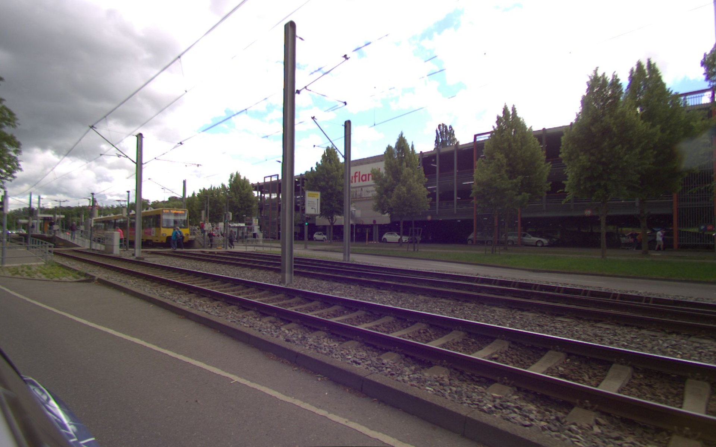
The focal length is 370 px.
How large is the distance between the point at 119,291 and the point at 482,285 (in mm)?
8824

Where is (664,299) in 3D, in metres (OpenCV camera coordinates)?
(6.43, 1.56, 7.67)

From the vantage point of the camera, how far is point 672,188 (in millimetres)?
23467

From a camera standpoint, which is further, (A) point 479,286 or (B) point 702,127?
(B) point 702,127

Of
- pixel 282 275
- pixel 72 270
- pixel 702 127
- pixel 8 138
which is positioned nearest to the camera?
pixel 282 275

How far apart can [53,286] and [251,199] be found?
51.3 metres

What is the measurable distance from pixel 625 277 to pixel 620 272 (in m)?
0.88

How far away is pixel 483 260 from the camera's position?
22266mm

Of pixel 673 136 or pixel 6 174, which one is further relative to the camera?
pixel 6 174

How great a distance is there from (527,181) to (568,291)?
2091cm

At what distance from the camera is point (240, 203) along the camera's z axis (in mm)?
59667

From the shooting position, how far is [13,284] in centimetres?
1049

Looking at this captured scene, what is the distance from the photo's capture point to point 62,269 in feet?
46.1

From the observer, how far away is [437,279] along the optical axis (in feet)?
34.2

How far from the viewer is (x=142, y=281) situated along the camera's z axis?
10500 millimetres

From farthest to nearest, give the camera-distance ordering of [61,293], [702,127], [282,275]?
[702,127] > [282,275] > [61,293]

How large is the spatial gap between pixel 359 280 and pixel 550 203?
100 ft

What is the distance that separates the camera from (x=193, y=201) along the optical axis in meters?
75.5

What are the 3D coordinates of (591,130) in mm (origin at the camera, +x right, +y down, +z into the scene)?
(13106, -4915, 20394)

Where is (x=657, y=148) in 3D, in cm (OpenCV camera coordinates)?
(1769, -413, 2157)

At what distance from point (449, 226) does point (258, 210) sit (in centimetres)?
3633

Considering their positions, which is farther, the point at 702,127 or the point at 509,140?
the point at 509,140

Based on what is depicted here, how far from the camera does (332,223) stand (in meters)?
44.6
